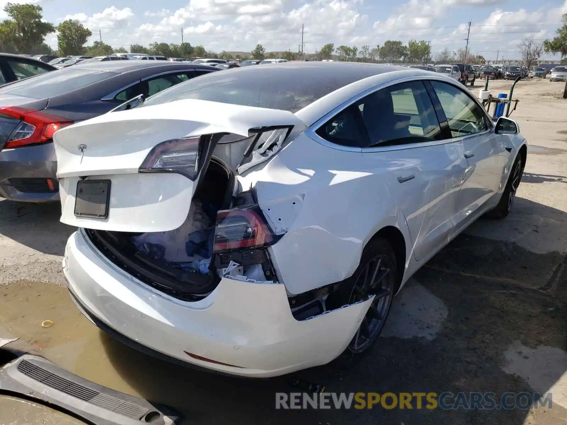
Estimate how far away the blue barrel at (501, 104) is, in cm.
703.1
